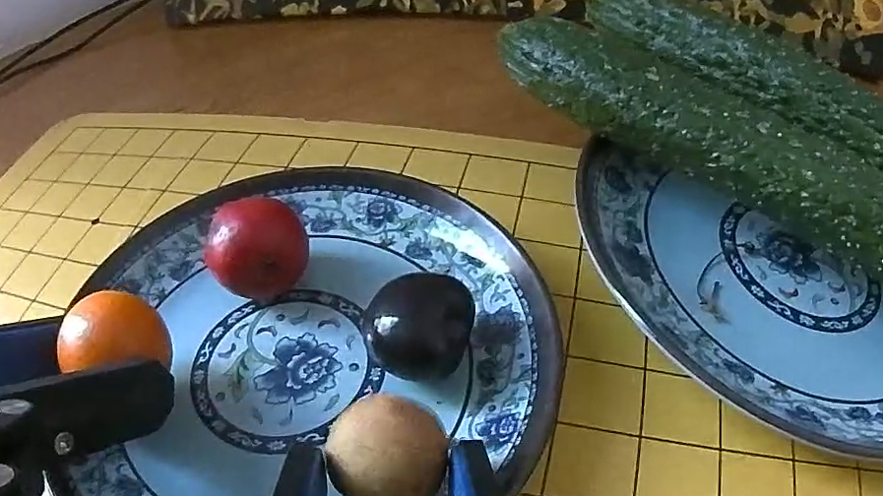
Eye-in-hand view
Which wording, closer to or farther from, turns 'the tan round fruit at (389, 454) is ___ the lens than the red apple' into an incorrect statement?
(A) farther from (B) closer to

A

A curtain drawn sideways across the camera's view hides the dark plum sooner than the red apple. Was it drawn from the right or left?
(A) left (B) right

B

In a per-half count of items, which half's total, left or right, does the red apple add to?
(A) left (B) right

A

